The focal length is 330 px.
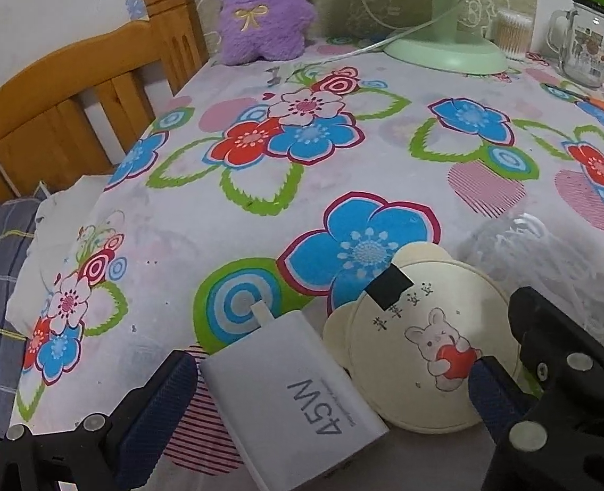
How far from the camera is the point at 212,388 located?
0.106 meters

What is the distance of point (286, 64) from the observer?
1.089ft

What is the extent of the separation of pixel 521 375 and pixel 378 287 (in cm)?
7.7

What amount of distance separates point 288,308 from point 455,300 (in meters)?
0.075

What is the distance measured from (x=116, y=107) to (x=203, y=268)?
1.773 ft

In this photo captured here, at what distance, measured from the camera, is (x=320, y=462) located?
84mm

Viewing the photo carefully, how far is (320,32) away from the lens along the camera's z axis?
1.465 ft

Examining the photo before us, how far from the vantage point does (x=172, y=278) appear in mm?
173

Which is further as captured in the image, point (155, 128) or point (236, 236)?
point (155, 128)

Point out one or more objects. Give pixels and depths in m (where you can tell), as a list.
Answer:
- flowered tablecloth [380,186]: 0.196 m
- wooden headboard [61,112]

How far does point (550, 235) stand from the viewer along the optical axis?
0.458 ft

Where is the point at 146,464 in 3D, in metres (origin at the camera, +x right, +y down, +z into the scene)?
(-0.045, 0.059, 0.068)

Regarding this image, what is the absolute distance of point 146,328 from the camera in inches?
6.06

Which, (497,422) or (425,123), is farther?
(425,123)

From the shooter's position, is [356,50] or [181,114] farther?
[356,50]

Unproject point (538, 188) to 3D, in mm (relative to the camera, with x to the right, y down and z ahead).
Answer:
(160, -41, 178)

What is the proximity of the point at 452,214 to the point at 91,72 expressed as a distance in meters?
0.633

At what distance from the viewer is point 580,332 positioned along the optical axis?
0.195 feet
